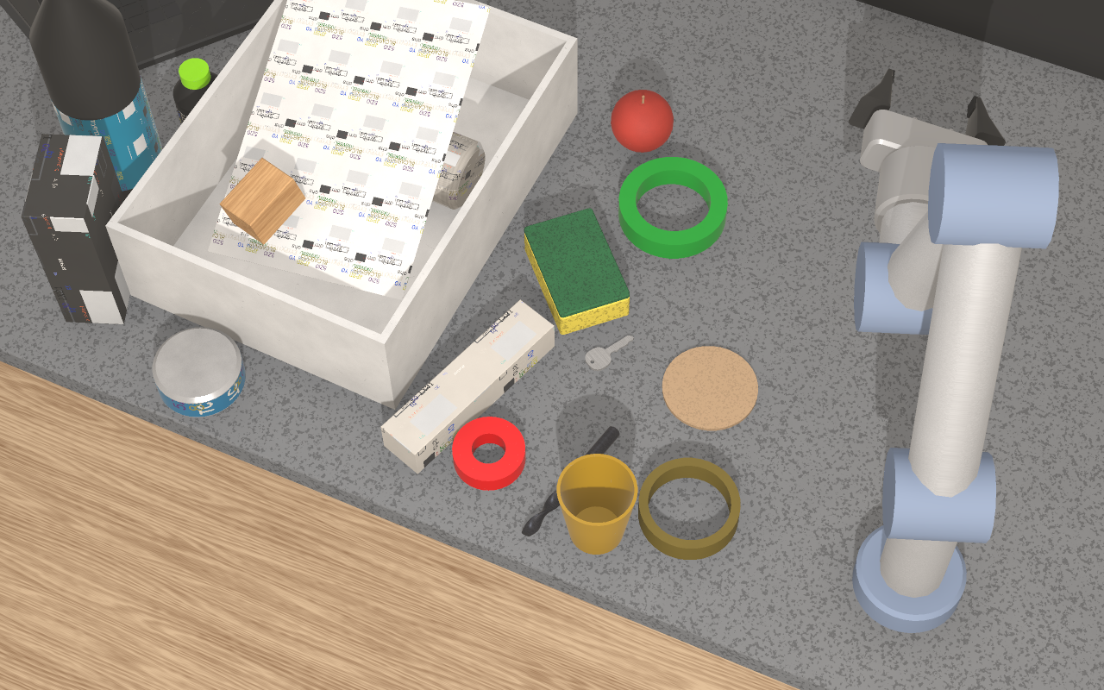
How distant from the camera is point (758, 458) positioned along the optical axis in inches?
70.28

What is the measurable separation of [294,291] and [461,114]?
27.5 centimetres

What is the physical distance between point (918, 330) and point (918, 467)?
11.4 centimetres

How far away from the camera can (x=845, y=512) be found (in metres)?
1.754

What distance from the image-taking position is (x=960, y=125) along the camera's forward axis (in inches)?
78.31

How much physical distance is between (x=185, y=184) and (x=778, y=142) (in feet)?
2.004

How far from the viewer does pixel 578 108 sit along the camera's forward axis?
6.583ft

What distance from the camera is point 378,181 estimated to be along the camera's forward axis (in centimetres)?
182.1

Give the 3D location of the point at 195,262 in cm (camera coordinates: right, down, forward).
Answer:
(-33.2, -7.7, 176.3)

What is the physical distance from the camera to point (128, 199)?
1.802 meters

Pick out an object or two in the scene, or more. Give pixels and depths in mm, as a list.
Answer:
- can (198,372): 1800 mm

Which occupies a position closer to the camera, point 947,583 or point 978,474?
point 978,474

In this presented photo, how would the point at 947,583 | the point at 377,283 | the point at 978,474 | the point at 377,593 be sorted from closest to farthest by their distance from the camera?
the point at 978,474 → the point at 947,583 → the point at 377,283 → the point at 377,593

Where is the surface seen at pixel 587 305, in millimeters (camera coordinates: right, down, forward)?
(35, -38, 1831)

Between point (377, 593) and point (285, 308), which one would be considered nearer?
point (285, 308)

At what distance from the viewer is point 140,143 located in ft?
6.126

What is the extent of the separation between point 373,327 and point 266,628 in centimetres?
80.0

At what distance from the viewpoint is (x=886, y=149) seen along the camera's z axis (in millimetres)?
1630
